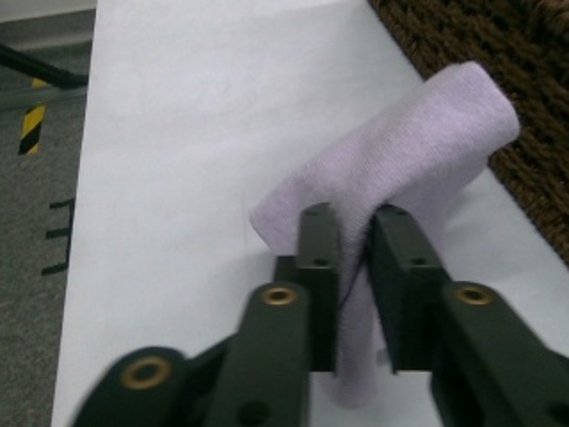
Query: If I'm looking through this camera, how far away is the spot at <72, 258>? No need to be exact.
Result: 17 cm
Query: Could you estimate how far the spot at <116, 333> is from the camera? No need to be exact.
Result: 15 cm
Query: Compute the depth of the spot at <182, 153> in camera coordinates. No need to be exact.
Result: 19 cm
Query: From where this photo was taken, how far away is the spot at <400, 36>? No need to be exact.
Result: 22 cm
